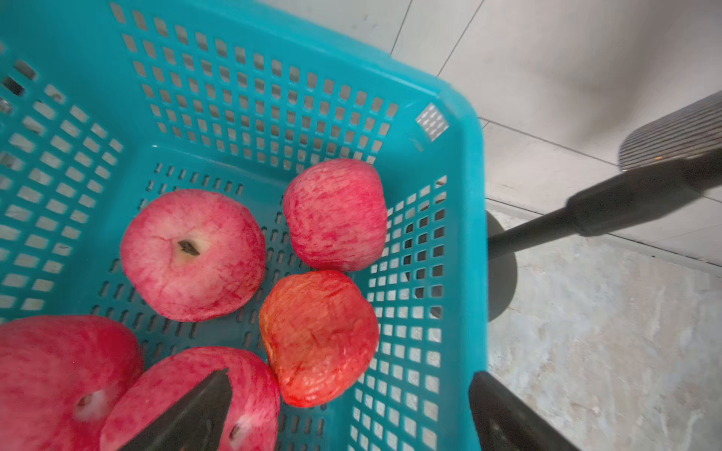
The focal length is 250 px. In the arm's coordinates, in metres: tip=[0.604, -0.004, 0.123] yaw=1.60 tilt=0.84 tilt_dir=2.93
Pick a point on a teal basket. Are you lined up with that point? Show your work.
Teal basket: at (156, 97)
Going straight down, the gripper lands at: (334, 366)
Offset right in the image ≈ -0.120 m
Offset up in the image ≈ 0.153 m
Image right, in the arm's axes = (cos(yaw), sin(yaw)) = (cos(1.60), sin(1.60)) = (-0.029, 1.000)
Image up, in the arm's axes = (-sin(yaw), cos(yaw)) = (-1.000, -0.029)
Move = offset right * image right + offset up * image up = -0.120 * (-0.029, 1.000) + 0.153 * (-1.000, -0.029) = (-0.150, -0.124) m
Target = tip + move = (0.604, -0.004) + (-0.150, -0.124) = (0.454, -0.128) m
Length of the move = sqrt((-0.150)^2 + (-0.124)^2) = 0.195 m
Lined up (within 0.02 m)? 0.195 >= 0.02, so no
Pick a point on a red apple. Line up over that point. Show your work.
Red apple: at (194, 243)
Going straight down, the gripper lands at: (334, 366)
Offset right in the image ≈ -0.073 m
Offset up in the image ≈ 0.054 m
Image right, in the arm's axes = (cos(yaw), sin(yaw)) = (cos(1.60), sin(1.60)) = (-0.029, 1.000)
Image up, in the arm's axes = (-sin(yaw), cos(yaw)) = (-1.000, -0.029)
Move = offset right * image right + offset up * image up = -0.073 * (-0.029, 1.000) + 0.054 * (-1.000, -0.029) = (-0.052, -0.075) m
Target = tip + move = (0.604, -0.004) + (-0.052, -0.075) = (0.552, -0.079) m
Length of the move = sqrt((-0.052)^2 + (-0.075)^2) = 0.091 m
Lined up to begin with (within 0.02 m)? 0.091 >= 0.02, so no
